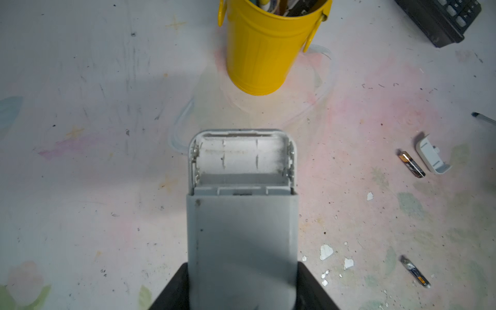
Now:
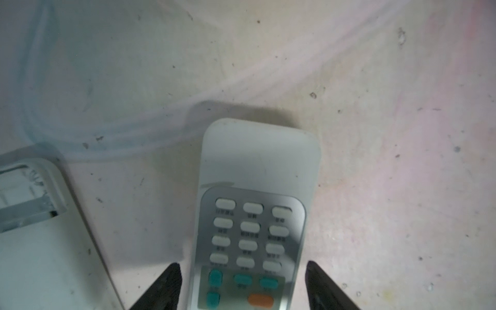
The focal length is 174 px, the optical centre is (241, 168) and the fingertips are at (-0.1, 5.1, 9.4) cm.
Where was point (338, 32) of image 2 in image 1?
[288, 118]
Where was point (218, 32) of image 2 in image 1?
[249, 114]
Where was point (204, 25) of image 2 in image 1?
[244, 112]
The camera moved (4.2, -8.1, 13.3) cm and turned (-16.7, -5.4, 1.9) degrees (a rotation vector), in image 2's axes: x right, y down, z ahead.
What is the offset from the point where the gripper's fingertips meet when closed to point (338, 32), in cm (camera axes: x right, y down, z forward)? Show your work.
In image 1: (288, 118)
Lens distortion: small
Corrected for the turn = (288, 118) rotated by (16.7, 5.4, -1.9) degrees = (312, 51)
Parallax in x = 312 − 338 = -26 px
Pixels from centre = 312 − 241 = 71 px
Depth = (focal length × move right − pixels from centre × move ahead) ÷ parallax = (174 × 4.2 − 71 × 13.3) ÷ (-26) = (730.8 − 944.3) ÷ (-26) = -213.5 ÷ (-26) = 8.2 cm
Right of the camera ≈ 4.6 cm
Down from the camera ≈ -6.0 cm
Offset = (right, down, depth) − fingertips = (4.6, -6.0, 8.2) − (-0.1, 5.1, 9.4) = (4.7, -11.1, -1.2) cm
Would closing now pinch that exact spot? no
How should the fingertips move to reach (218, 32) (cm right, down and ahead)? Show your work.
In image 1: (249, 114)
Lens distortion: small
Corrected for the turn = (249, 114) rotated by (16.7, 5.4, -1.9) degrees = (265, 49)
Parallax in x = 265 − 218 = 47 px
Pixels from centre = 265 − 241 = 24 px
Depth = (focal length × move right − pixels from centre × move ahead) ÷ parallax = (174 × 4.2 − 24 × 13.3) ÷ 47 = (730.8 − 319.2) ÷ 47 = 411.6 ÷ 47 = 8.8 cm
Right of the camera ≈ -1.2 cm
Down from the camera ≈ -6.4 cm
Offset = (right, down, depth) − fingertips = (-1.2, -6.4, 8.8) − (-0.1, 5.1, 9.4) = (-1.1, -11.5, -0.6) cm
Would closing now pinch that exact spot? no
